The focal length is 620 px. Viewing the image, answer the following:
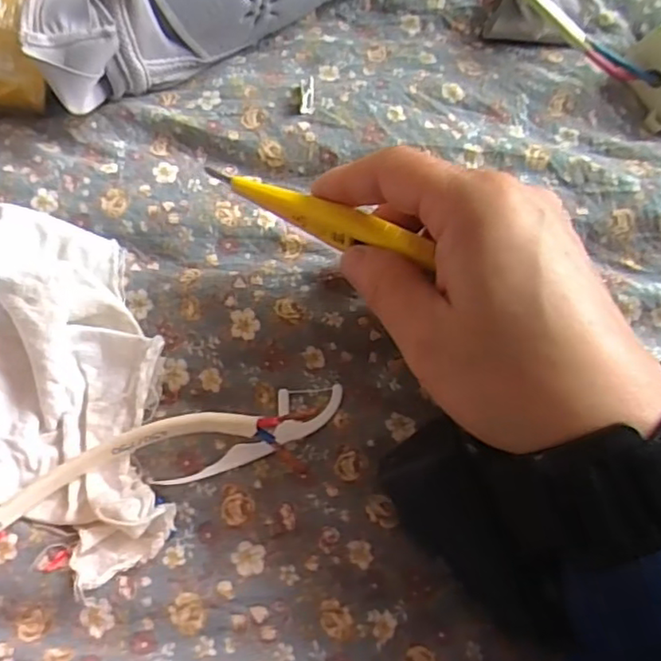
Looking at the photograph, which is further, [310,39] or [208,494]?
[310,39]

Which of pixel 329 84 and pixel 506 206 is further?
pixel 329 84

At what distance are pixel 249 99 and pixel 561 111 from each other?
0.152 m

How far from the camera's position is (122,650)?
0.203 m

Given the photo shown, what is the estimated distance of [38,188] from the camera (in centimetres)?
27.4

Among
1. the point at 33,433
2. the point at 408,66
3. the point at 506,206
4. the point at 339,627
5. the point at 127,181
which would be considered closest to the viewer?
the point at 506,206

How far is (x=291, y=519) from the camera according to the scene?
0.732 ft

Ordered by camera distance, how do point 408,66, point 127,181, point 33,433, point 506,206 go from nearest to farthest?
1. point 506,206
2. point 33,433
3. point 127,181
4. point 408,66

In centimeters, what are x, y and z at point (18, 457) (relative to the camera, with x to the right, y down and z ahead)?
(-11.7, 4.8, 23.2)

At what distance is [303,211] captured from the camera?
0.244 m

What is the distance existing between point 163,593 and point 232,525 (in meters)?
0.032

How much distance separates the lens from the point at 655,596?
16.3 cm

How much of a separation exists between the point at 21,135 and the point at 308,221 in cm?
15.7

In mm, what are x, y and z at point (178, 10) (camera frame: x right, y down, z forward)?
(-69, -146, 282)

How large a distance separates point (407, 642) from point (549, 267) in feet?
0.449

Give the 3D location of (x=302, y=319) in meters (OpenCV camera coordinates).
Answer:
(-0.012, -0.004, 0.253)

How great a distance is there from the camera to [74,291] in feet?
0.810

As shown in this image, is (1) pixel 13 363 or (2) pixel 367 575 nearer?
(2) pixel 367 575

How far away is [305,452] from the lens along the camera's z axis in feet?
0.773

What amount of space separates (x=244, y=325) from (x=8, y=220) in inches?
4.24

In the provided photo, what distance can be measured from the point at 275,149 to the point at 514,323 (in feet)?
0.527

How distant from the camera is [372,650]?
0.212 metres

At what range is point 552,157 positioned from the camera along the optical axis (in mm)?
285
